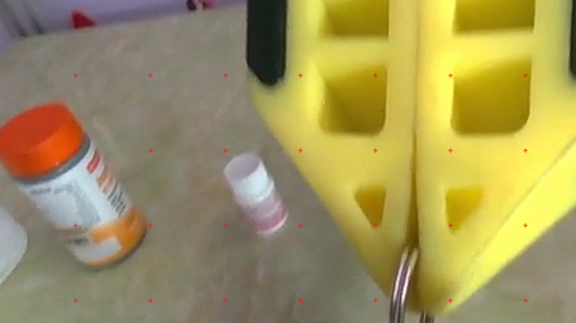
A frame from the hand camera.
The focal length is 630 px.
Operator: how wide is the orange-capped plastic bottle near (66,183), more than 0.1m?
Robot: no
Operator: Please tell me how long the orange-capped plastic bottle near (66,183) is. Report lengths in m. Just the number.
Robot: 0.116
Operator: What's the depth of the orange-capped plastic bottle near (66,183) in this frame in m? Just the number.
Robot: 0.390
